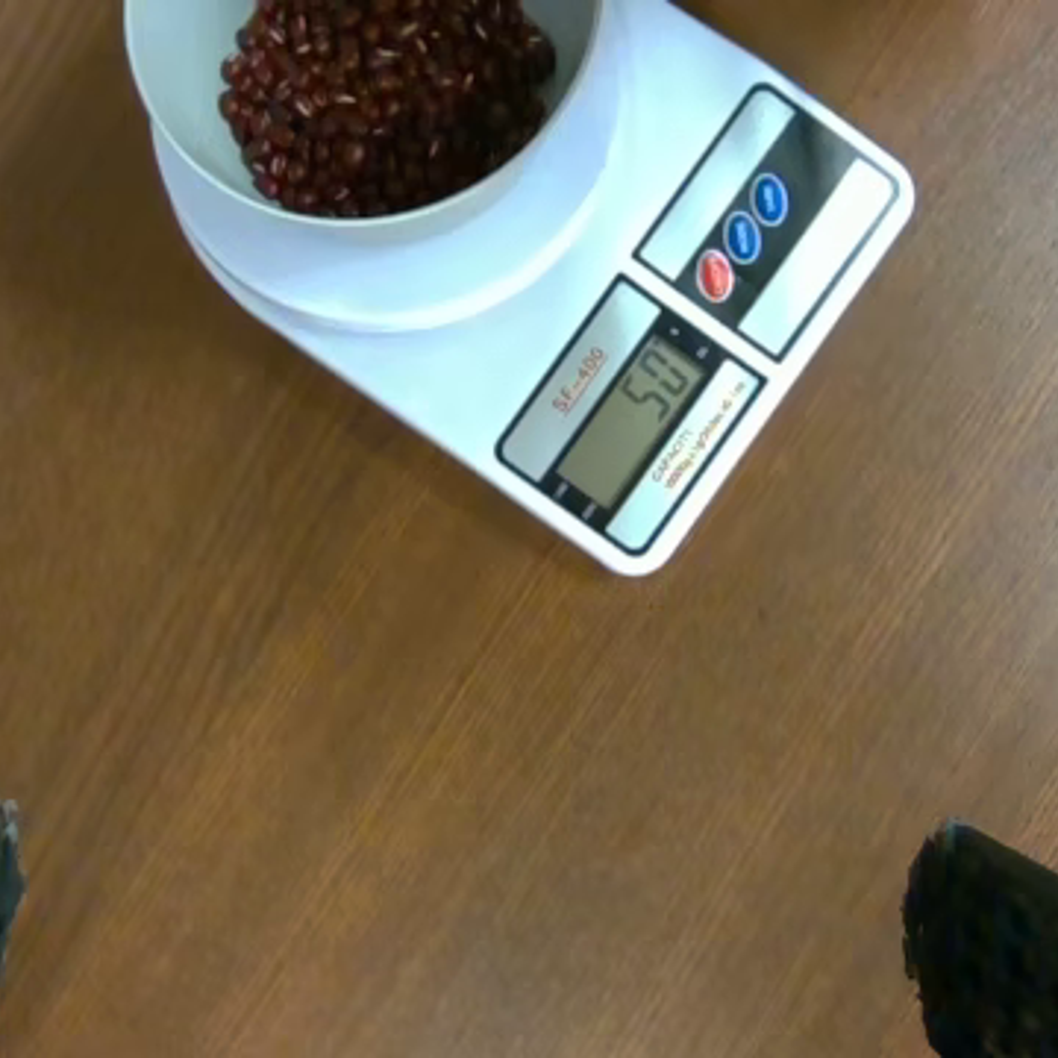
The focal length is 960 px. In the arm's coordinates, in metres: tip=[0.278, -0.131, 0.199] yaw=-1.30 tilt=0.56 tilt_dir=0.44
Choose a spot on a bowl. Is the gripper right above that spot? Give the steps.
Bowl: pixel (192, 86)
Where the gripper would land: (543, 701)
Error right in the picture ≈ -0.095 m
Error up in the picture ≈ 0.171 m
Picture right, in the arm's axes = (cos(yaw), sin(yaw)) = (cos(-1.30), sin(-1.30)) = (0.267, -0.964)
Picture up, in the arm's axes = (-sin(yaw), cos(yaw)) = (0.964, 0.267)
Move = error right × picture right + error up × picture up = -0.095 × (0.267, -0.964) + 0.171 × (0.964, 0.267) = (0.139, 0.137) m
New position = tip + move = (0.278, -0.131) + (0.139, 0.137) = (0.417, 0.006) m
Length of the move = √(0.139² + 0.137²) = 0.195 m
Lined up (within 0.02 m)? 0.195 ≥ 0.02, so no
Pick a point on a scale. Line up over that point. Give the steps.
Scale: pixel (583, 333)
Where the gripper would land: (543, 701)
Error right in the picture ≈ 0.012 m
Error up in the picture ≈ 0.112 m
Picture right, in the arm's axes = (cos(yaw), sin(yaw)) = (cos(-1.30), sin(-1.30)) = (0.267, -0.964)
Picture up, in the arm's axes = (-sin(yaw), cos(yaw)) = (0.964, 0.267)
Move = error right × picture right + error up × picture up = 0.012 × (0.267, -0.964) + 0.112 × (0.964, 0.267) = (0.111, 0.018) m
New position = tip + move = (0.278, -0.131) + (0.111, 0.018) = (0.389, -0.113) m
Length of the move = √(0.111² + 0.018²) = 0.112 m
Lined up to begin with (within 0.02 m)? 0.112 ≥ 0.02, so no
